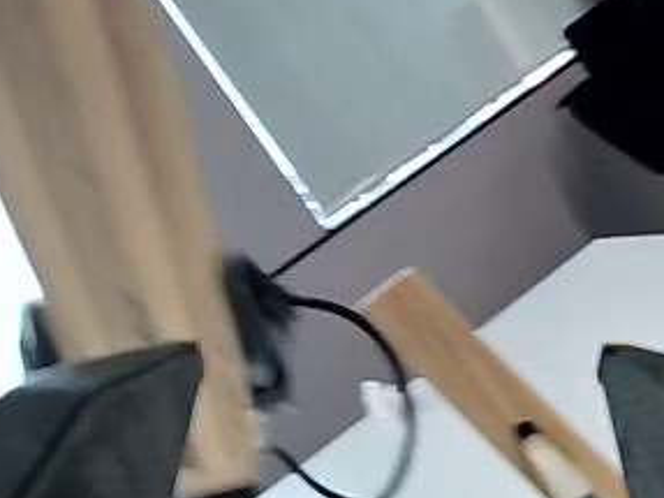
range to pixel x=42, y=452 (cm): 6.2
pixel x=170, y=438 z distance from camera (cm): 8.9
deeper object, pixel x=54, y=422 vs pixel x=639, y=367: pixel x=639, y=367
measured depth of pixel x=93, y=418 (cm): 6.9
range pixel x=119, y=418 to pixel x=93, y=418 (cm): 0.5
